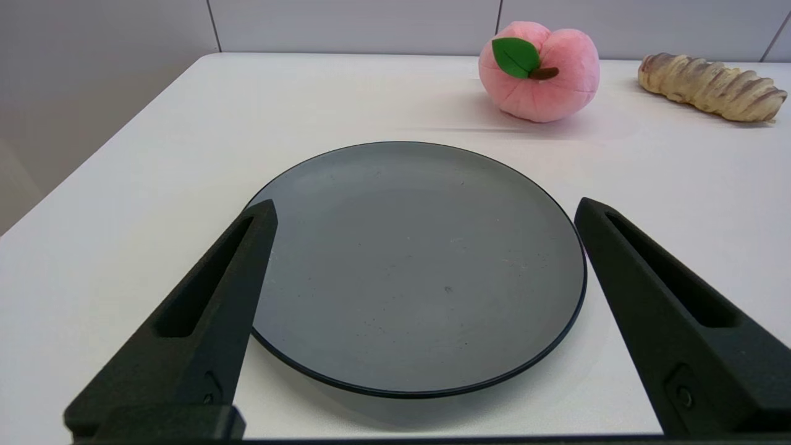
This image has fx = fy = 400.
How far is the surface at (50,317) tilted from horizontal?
0°

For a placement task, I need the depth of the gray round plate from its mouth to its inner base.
15 millimeters

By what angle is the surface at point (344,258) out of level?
2°

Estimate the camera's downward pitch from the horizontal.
40°

